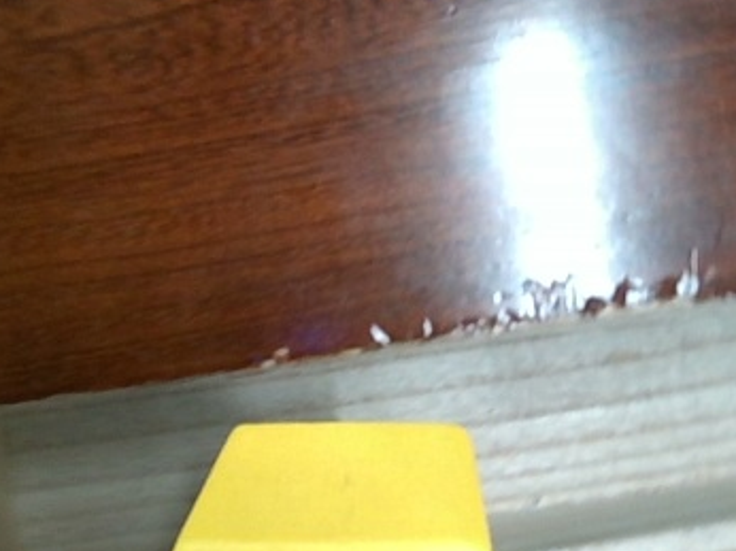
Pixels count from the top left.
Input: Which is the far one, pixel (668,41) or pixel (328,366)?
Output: pixel (328,366)
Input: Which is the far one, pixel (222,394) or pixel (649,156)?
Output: pixel (222,394)
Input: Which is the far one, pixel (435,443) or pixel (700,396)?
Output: pixel (700,396)
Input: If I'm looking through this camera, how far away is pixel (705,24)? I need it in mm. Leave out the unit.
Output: 179
